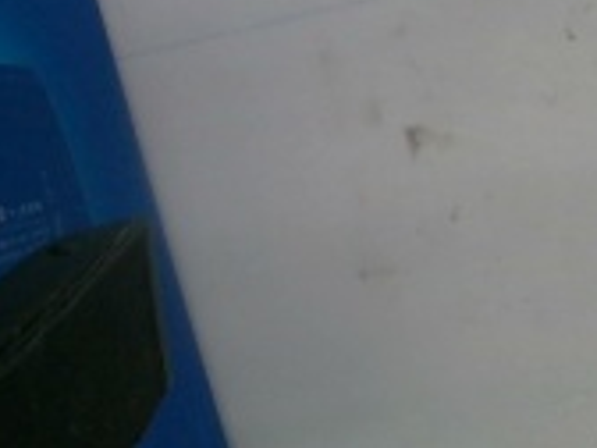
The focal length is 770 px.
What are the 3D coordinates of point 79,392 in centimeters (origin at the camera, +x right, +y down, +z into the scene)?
(-2.1, 1.6, 8.1)

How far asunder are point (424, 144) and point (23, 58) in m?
0.104

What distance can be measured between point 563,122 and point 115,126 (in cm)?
12.4

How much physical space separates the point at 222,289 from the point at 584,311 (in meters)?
0.107

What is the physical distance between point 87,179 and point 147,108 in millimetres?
42

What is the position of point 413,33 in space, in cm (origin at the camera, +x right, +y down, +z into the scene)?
(3.3, -5.4, 21.4)

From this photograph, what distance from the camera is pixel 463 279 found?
222 millimetres

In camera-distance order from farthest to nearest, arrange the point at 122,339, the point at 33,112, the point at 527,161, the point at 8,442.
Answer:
the point at 527,161
the point at 33,112
the point at 122,339
the point at 8,442

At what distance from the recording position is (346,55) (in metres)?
0.218

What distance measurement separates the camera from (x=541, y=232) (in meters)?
0.215

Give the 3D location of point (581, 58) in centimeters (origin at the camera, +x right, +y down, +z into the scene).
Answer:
(7.9, -4.6, 20.5)

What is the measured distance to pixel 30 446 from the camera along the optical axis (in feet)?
0.235

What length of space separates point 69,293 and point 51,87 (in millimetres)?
123

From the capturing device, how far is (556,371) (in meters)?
0.221

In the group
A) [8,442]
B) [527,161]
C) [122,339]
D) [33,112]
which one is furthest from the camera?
[527,161]

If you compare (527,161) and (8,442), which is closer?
(8,442)

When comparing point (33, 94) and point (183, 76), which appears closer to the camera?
point (33, 94)

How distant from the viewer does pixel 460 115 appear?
21.5cm

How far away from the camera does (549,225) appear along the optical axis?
0.214 m

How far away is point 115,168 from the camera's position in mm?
216

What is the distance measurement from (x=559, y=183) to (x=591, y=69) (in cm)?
3.3

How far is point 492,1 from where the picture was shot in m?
0.208
